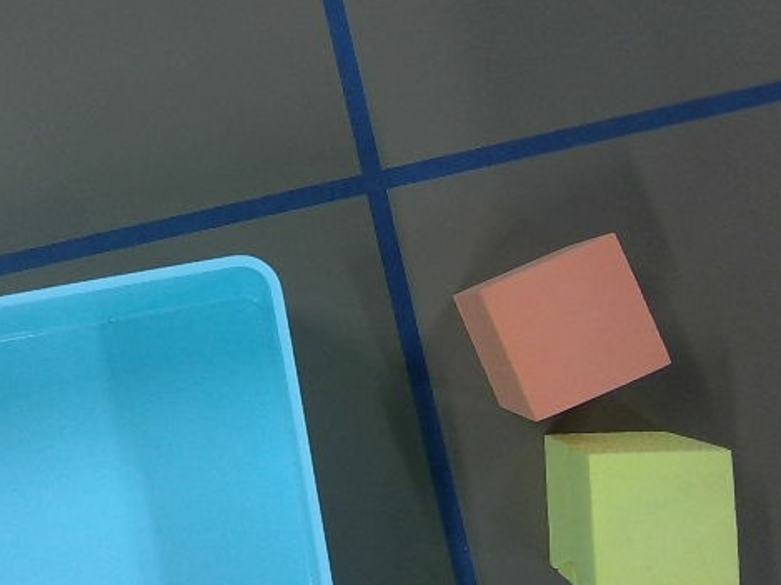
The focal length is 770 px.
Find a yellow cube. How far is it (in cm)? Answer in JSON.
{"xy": [640, 517], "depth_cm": 32.6}
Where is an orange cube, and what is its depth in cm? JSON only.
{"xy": [560, 327], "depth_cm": 32.7}
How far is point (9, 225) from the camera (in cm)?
39.0
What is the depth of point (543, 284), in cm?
32.9
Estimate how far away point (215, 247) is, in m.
0.389
